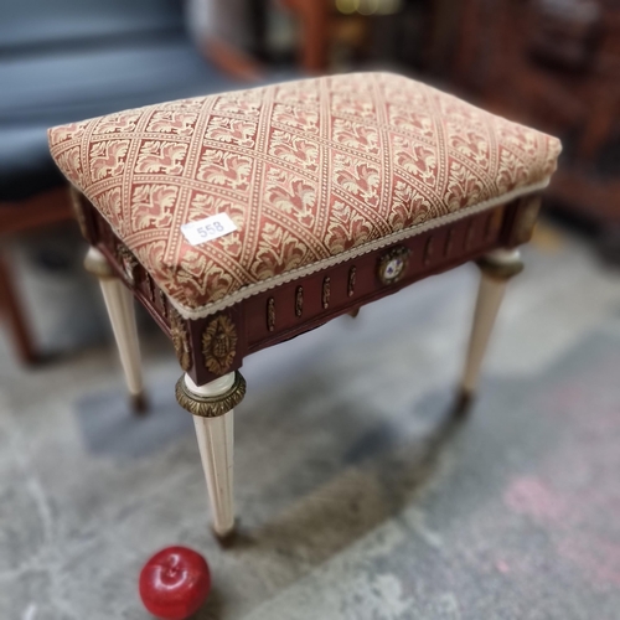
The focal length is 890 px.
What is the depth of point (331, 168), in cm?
117.3
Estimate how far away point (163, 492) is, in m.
1.536
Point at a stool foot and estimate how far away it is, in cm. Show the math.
Location: (216, 442)
Edges: (210, 383), (225, 546)
Size in pixels = √((225 − 210)² + (546 − 383)²) = 164 px
Actual size ≈ 22.5 cm
Depth = focal length × actual size / size in pixels = 890 × 22.5 / 164 = 122.1 cm
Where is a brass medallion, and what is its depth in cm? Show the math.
Location: (180, 340)
Edges: (174, 309), (187, 370)
Size in pixels = √((187 − 174)² + (370 − 309)²) = 62 px
Actual size ≈ 7.9 cm
Depth = focal length × actual size / size in pixels = 890 × 7.9 / 62 = 113.4 cm
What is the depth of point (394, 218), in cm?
117.8
